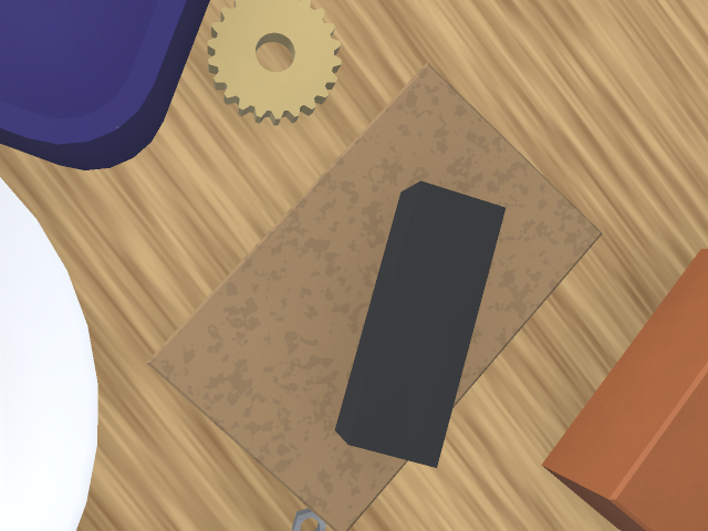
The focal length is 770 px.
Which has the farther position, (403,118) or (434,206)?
(403,118)

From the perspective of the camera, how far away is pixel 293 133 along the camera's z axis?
0.253m

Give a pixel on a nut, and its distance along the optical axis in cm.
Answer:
[304, 516], 24.3 cm

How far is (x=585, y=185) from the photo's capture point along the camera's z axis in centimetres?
27.0

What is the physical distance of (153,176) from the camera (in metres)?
0.244

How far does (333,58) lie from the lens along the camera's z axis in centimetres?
24.7

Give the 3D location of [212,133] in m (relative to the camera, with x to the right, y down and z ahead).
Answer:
(-0.046, -0.043, 0.248)

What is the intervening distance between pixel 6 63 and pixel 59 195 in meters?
0.043

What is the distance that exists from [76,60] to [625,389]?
204mm

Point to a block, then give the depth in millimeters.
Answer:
[419,323], 199 millimeters

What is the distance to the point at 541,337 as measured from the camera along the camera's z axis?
265 millimetres

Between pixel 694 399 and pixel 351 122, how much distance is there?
5.32 inches

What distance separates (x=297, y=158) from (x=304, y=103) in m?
0.019

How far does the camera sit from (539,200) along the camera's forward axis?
23.0 centimetres

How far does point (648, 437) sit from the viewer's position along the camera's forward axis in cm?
22.3

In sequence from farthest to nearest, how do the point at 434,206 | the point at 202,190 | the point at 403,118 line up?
the point at 202,190, the point at 403,118, the point at 434,206

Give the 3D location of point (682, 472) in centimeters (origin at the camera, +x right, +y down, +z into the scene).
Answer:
(9.3, 5.9, 22.1)

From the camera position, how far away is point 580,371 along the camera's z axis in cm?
26.7

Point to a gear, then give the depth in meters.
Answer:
(266,84), 0.243 meters

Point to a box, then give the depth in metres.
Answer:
(324, 281), 0.217 metres
